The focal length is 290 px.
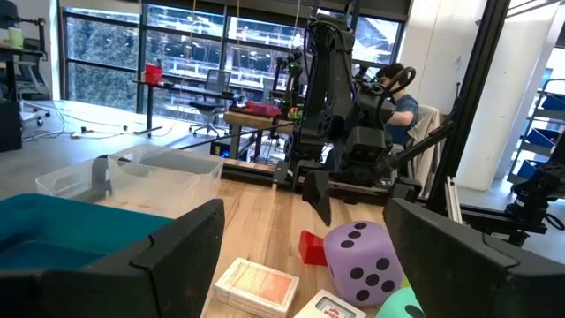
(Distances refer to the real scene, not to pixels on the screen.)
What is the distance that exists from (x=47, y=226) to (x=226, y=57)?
434.1 cm

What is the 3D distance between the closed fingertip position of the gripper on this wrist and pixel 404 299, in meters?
0.223

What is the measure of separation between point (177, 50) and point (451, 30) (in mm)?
3789

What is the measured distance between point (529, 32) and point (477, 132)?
1.224m

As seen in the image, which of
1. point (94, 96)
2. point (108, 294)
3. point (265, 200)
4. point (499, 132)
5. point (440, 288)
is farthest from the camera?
point (94, 96)

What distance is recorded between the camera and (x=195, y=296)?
0.258 feet

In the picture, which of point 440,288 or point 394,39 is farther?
point 394,39

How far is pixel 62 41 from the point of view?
14.718 feet

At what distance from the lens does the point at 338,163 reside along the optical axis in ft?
1.467

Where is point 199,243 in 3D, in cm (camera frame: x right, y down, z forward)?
(-2.4, 2.3, 8.0)

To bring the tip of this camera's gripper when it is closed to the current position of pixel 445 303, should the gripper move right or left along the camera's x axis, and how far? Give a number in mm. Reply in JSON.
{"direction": "right", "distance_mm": 33}

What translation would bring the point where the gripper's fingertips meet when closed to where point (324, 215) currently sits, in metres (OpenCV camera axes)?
(0.043, 0.054, 0.274)

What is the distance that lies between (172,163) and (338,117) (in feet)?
1.321

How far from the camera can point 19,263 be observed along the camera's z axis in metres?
0.345

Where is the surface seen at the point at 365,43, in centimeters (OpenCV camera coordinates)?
(117.8, -172.4, 416.2)

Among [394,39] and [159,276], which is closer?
[159,276]

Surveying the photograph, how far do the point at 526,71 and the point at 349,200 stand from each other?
12.790ft

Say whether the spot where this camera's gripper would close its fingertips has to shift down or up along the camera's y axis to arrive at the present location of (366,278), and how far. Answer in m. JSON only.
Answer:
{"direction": "down", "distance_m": 0.126}

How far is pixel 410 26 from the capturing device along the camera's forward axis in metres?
3.428

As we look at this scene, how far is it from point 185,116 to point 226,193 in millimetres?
4165

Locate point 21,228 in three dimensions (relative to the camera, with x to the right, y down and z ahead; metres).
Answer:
(-0.342, 0.087, 0.369)

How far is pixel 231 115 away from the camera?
203.6 cm

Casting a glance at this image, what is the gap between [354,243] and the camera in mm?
362

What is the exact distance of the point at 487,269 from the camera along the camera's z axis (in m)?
0.061

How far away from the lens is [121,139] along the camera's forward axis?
391.3 cm

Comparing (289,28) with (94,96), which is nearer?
(289,28)

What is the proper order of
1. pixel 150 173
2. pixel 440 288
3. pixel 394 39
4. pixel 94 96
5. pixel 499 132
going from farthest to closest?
pixel 94 96, pixel 394 39, pixel 499 132, pixel 150 173, pixel 440 288
